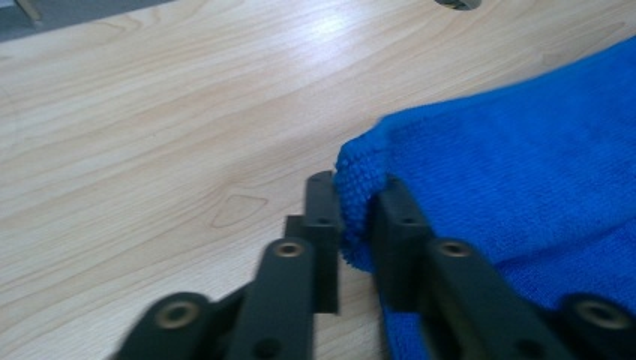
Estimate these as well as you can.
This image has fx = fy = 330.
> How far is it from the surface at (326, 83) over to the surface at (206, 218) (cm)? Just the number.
11.8
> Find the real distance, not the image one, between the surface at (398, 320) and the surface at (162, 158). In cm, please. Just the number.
14.8
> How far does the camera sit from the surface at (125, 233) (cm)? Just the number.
16.0
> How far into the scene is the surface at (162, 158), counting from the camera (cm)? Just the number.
18.2
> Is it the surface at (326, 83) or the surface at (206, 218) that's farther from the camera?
surface at (326, 83)
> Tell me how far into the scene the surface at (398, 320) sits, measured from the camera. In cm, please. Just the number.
14.1
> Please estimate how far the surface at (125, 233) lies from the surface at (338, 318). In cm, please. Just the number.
11.1
